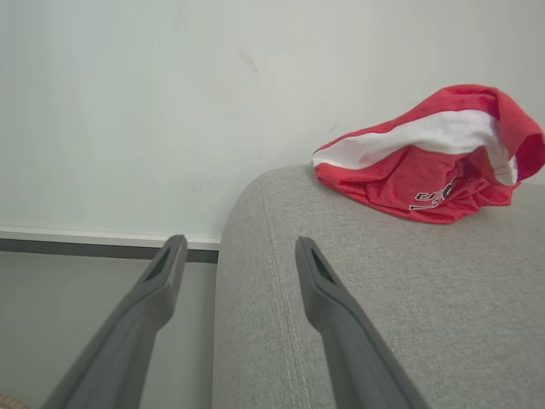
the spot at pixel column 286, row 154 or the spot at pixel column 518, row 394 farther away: The spot at pixel column 286, row 154.
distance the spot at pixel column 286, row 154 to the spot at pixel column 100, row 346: 49 centimeters.
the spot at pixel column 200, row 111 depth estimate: 46 centimeters.
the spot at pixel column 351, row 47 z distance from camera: 44 centimeters.
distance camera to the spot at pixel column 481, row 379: 15 centimeters.
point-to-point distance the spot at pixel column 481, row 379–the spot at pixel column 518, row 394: 2 centimeters.
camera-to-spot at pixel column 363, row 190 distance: 29 centimeters.
